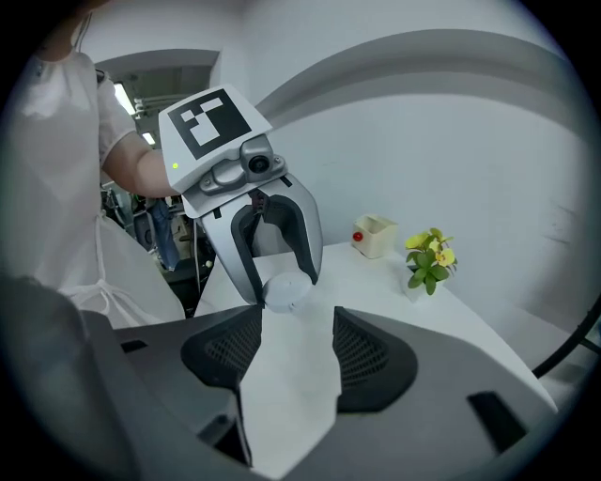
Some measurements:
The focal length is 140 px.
Input: Can you tell if the spot at pixel (306, 338) is closer to the camera than the spot at pixel (231, 271)? Write 1 for yes and 0 for no.
Output: 0
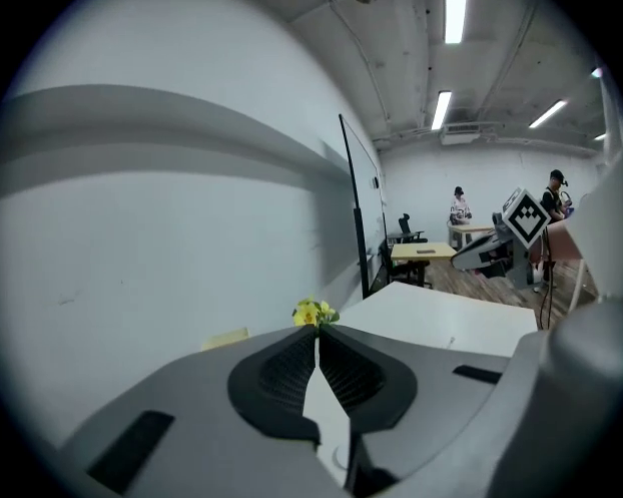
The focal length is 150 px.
Input: Can you tell if the spot at pixel (376, 128) is closer to the camera than the spot at pixel (226, 189)? Write 1 for yes and 0 for no.
Output: 0
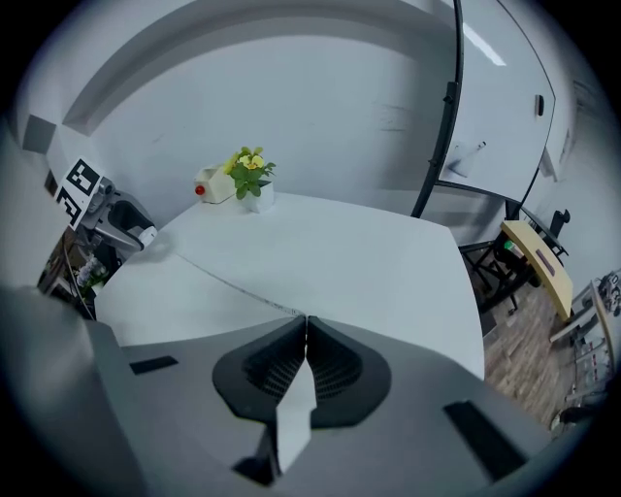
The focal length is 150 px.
Input: Can you tell if the spot at pixel (339, 236) is closer to the camera than the spot at pixel (318, 284)? Write 1 for yes and 0 for no.
Output: 0
